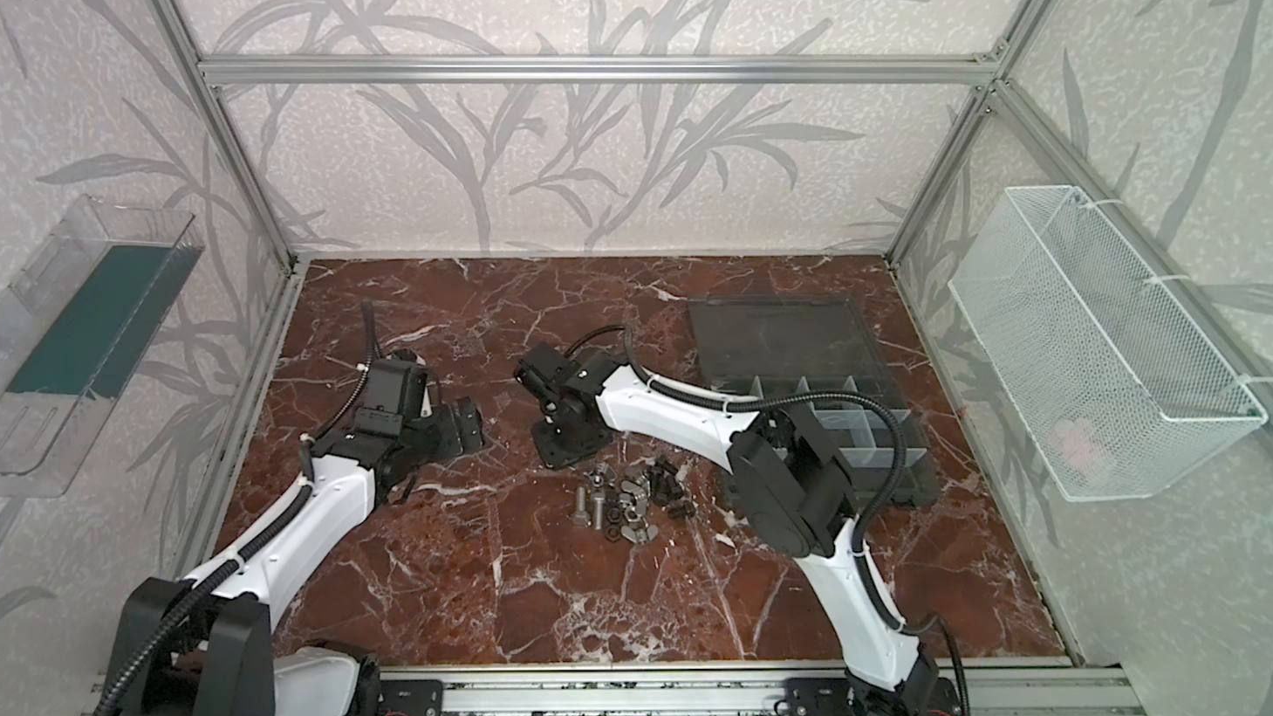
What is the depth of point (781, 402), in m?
0.561
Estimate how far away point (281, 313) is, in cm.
118.6
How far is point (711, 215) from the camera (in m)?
1.214
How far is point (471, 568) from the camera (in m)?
0.868
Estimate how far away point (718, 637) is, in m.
0.811
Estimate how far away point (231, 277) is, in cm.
110.6
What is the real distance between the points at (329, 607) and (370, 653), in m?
0.199
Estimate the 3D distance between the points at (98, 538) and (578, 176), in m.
0.869
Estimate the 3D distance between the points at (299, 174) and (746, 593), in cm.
97.9
